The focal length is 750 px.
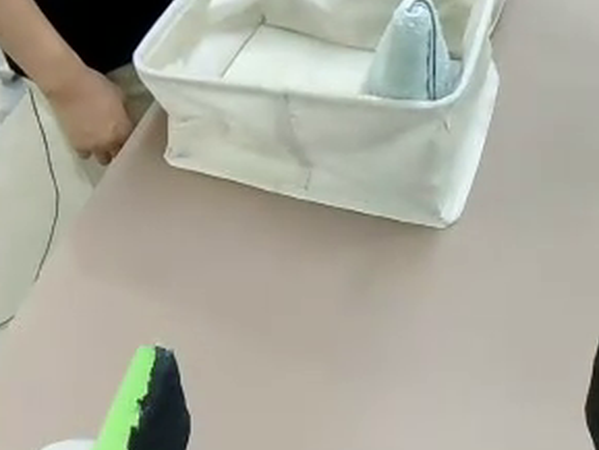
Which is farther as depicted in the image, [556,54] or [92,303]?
[556,54]

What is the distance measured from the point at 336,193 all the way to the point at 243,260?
0.097 metres

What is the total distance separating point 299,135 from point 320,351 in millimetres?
170

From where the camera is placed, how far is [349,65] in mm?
745

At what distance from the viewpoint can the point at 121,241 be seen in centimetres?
64.6

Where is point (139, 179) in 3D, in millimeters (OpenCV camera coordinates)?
(-149, -41, 688)

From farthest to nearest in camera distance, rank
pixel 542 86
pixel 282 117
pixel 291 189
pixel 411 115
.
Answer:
pixel 542 86 → pixel 291 189 → pixel 282 117 → pixel 411 115

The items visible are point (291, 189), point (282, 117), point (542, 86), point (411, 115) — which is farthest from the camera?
point (542, 86)

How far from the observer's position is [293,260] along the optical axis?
2.032ft

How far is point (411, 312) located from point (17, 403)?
321 mm

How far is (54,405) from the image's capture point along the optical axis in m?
0.558

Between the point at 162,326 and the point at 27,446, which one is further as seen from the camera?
the point at 162,326

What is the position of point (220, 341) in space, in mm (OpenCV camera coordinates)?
(-62, 91, 581)

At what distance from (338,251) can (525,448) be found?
0.221 m

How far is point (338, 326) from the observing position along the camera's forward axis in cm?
58.0

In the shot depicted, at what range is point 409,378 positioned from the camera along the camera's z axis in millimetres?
548

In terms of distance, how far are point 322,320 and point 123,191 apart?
0.751 ft

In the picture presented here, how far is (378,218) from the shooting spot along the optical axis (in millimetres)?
638

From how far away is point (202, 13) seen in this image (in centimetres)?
71.7

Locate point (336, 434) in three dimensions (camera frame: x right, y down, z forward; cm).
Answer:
(2.5, 15.1, 52.7)

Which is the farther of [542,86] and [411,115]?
[542,86]

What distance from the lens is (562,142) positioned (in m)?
0.668

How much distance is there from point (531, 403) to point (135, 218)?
369 millimetres
